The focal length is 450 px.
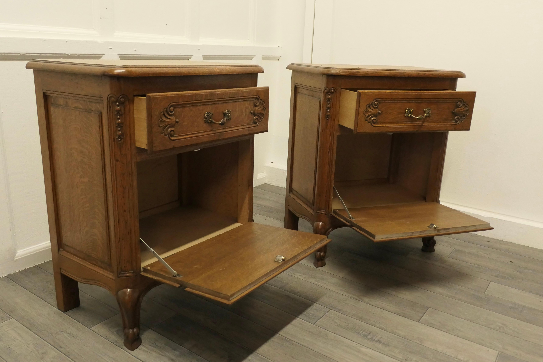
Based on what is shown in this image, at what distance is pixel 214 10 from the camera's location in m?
2.53

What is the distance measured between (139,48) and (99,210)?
1.05 metres

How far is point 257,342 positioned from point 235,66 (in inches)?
35.1

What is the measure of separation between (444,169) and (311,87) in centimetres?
107

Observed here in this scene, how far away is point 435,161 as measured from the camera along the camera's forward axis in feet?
6.70

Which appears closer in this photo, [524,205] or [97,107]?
[97,107]

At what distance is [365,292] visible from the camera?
176 cm

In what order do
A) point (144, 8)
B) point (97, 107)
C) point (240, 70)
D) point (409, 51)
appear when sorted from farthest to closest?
point (409, 51) > point (144, 8) > point (240, 70) > point (97, 107)

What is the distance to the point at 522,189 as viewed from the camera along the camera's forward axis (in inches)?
91.0

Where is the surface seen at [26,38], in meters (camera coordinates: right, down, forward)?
(-0.91, -0.53, 1.68)

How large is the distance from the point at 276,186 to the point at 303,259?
3.70ft

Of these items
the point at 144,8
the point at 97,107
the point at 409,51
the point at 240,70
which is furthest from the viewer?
the point at 409,51

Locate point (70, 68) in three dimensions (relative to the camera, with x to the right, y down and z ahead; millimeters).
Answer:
(-546, -305, 1229)

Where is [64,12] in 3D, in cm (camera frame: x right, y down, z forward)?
(-82, -67, 181)

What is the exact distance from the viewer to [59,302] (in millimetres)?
1562

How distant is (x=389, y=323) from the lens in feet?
5.12

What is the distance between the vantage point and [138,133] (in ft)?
4.04

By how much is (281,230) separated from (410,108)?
2.23 feet

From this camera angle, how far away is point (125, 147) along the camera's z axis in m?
1.23

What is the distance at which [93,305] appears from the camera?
161 centimetres

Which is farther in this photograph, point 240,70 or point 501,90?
point 501,90

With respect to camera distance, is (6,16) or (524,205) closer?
(6,16)

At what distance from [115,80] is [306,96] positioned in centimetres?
97
